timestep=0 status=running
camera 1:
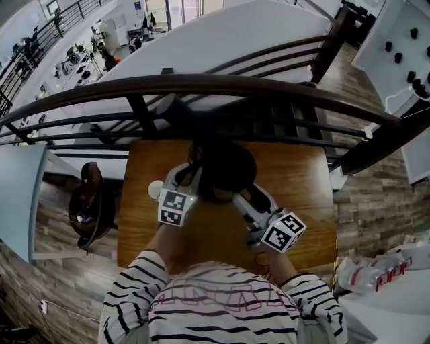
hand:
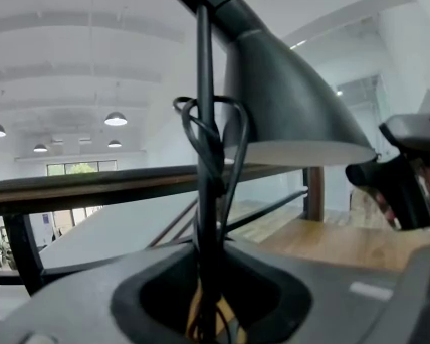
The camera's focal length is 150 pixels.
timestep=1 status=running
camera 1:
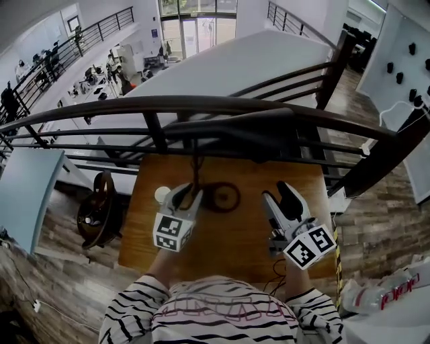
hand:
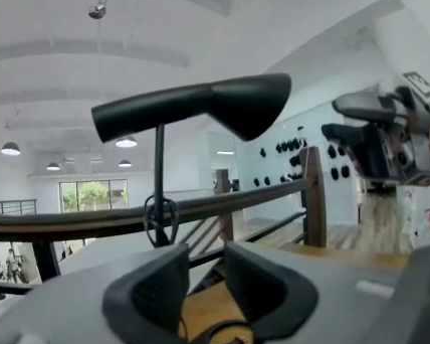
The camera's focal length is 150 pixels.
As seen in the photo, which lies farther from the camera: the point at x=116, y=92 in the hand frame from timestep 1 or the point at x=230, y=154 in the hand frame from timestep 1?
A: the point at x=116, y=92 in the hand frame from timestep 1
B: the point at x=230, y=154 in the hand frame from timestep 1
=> B
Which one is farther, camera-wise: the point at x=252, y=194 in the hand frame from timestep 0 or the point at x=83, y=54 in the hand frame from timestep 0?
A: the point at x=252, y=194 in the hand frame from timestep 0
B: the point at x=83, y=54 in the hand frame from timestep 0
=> A
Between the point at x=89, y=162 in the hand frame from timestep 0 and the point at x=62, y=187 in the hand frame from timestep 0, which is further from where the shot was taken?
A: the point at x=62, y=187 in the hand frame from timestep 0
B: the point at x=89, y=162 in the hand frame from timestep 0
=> B
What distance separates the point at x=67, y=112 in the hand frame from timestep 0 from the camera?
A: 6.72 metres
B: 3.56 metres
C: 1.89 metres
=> B
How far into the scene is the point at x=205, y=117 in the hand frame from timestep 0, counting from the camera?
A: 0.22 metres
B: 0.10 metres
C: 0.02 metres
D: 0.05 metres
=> B
